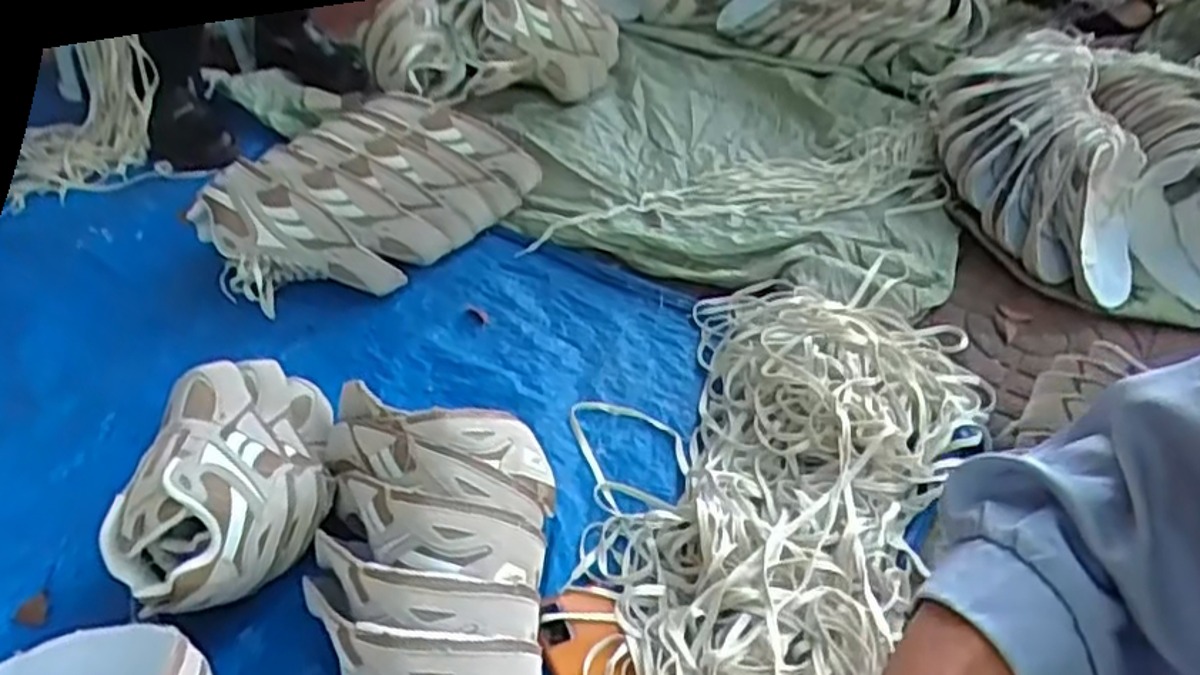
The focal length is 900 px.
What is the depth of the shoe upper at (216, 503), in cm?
81.9
